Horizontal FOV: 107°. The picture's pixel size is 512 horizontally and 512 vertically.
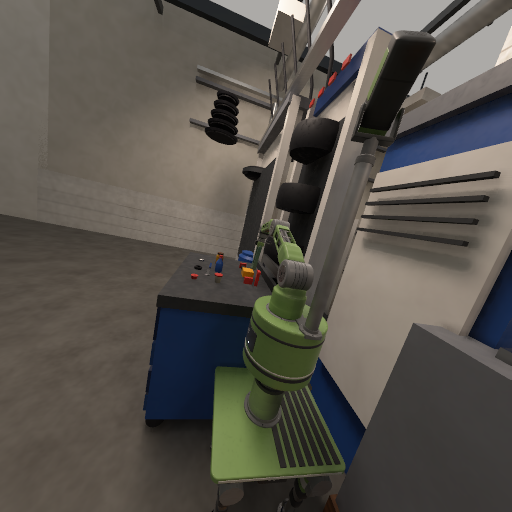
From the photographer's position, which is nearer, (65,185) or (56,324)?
(56,324)

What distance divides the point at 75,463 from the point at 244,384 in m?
0.95

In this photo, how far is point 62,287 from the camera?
96.53 inches

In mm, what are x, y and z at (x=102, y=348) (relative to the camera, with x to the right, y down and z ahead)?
(-1391, 838, 1697)

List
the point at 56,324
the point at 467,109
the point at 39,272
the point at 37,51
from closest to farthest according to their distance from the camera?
1. the point at 467,109
2. the point at 56,324
3. the point at 39,272
4. the point at 37,51

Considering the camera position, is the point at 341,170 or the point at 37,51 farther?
the point at 37,51

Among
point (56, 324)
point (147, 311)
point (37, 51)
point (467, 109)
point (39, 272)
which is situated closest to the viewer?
point (467, 109)

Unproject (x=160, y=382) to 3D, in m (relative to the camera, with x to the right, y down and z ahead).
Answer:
(-0.570, 0.755, 1.117)

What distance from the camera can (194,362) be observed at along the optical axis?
112.5 centimetres

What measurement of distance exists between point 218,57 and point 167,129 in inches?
91.14

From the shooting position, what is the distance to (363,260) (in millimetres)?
1308

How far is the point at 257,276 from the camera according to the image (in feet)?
4.62

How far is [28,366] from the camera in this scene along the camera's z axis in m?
1.40

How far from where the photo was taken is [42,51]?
4.40m

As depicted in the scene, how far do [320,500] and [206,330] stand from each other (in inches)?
45.57

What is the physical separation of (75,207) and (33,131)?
1933 mm

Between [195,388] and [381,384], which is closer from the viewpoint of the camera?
[381,384]

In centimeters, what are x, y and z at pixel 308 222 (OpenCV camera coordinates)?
(55.8, -35.6, 198.9)

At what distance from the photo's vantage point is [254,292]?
130.2cm

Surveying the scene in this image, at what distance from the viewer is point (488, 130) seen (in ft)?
2.76

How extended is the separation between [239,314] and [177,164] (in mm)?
5696

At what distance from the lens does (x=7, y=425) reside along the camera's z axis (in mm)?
1062

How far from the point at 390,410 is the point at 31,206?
813.8 cm
